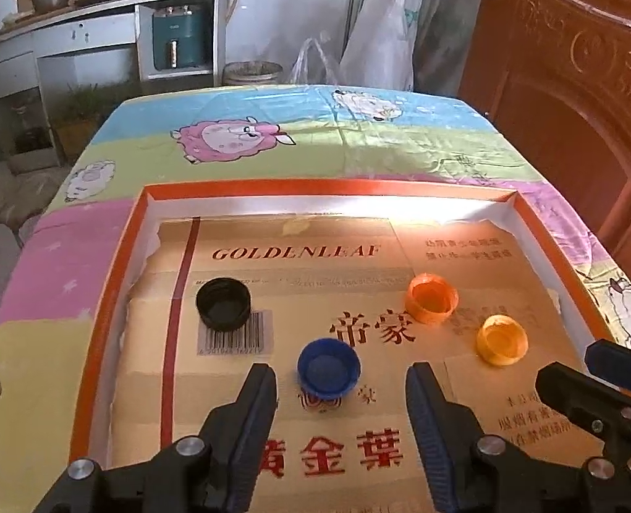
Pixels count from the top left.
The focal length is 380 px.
* **lens-to-point at <454, 203> distance:** 11.4 in
* **the point at <118, 218> distance from the point at <454, 203>:** 10.7 in
* **the point at <499, 8> depth estimate:** 28.0 in
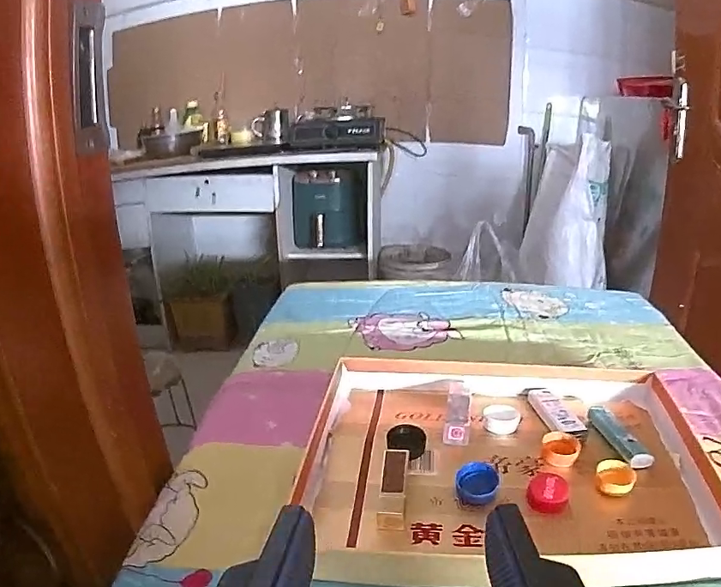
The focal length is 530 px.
* **lens-to-point at <597, 314> distance:** 25.9 in
* **the point at <336, 556> distance from the point at <333, 189>:** 66.6 in
* **the point at <234, 350> depth estimate:** 79.8 in
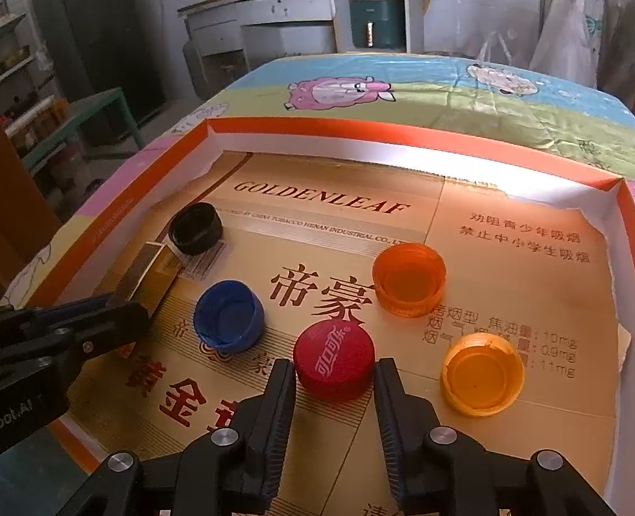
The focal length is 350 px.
* **lens-to-point at <108, 122> distance:** 80.7 in
* **the point at <320, 419> distance from the point at <166, 86>:** 118.2 in
* **the point at <548, 215> depth estimate:** 6.7 in
